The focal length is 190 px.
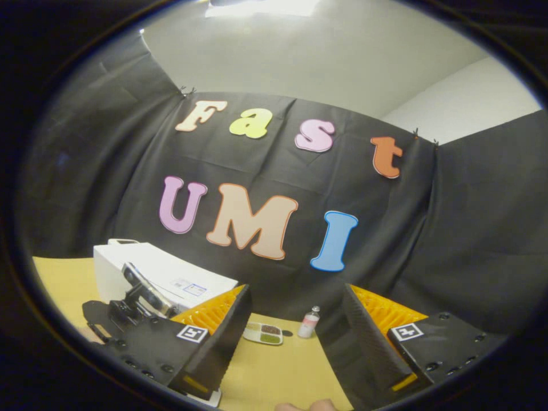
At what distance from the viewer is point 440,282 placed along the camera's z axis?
0.432 meters

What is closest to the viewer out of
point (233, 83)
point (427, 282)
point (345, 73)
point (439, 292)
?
point (439, 292)

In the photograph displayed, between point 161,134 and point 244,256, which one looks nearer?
point 244,256

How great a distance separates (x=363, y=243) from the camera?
0.760 m

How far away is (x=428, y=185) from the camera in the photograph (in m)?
0.700

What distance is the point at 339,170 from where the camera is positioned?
0.807 m

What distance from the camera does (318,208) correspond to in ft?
2.612

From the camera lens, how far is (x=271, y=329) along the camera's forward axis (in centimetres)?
60.5

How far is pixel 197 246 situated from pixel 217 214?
207mm

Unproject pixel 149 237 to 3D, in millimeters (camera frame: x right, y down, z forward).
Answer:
(-701, 189, 826)

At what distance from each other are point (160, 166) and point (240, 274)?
2.624 feet

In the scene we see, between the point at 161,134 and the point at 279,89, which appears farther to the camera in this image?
the point at 279,89

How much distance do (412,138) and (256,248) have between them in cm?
110.3

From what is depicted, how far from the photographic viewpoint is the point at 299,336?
22.82 inches

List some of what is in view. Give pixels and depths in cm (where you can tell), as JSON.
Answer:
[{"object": "bottle", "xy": [309, 322], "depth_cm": 57.4}, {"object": "dish", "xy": [263, 333], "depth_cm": 55.6}, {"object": "microwave", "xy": [161, 270]}]

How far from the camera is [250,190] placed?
0.836 m

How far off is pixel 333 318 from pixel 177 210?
996 mm

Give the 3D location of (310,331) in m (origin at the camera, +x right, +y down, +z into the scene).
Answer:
(0.126, 0.587, 0.567)
